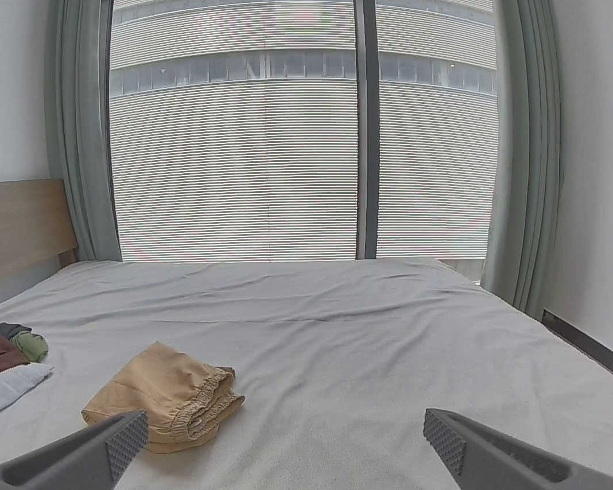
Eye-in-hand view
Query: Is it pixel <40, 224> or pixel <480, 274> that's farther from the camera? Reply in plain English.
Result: The more distant is pixel <480, 274>.
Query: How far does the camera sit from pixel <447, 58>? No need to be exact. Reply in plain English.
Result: Pixel <447, 58> sits about 1.4 metres away.
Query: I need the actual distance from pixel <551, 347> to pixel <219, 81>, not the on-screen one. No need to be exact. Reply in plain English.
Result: It's about 1.7 metres.
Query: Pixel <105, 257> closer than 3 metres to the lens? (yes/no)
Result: yes
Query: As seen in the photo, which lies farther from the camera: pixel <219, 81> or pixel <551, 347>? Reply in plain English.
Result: Pixel <219, 81> is more distant.
